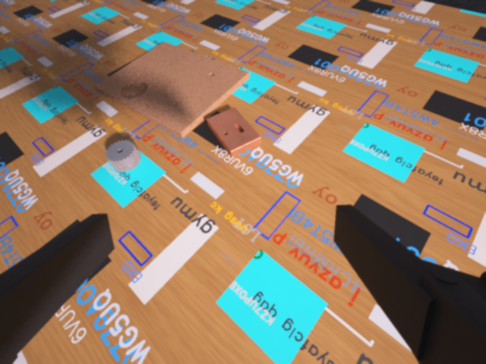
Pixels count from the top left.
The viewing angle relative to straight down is 34°.
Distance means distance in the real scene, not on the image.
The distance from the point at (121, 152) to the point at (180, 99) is 11.4 centimeters.
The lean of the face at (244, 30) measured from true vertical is 90°.
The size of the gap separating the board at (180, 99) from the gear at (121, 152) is 4.8 centimeters.
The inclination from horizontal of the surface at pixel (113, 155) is 0°.
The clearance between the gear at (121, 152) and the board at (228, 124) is 9.3 centimeters.
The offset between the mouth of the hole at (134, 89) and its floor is 0.8 centimeters.
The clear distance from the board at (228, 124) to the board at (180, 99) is 1.2 centimeters.
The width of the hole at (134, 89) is 4.0 centimeters.
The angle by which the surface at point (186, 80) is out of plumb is 90°.
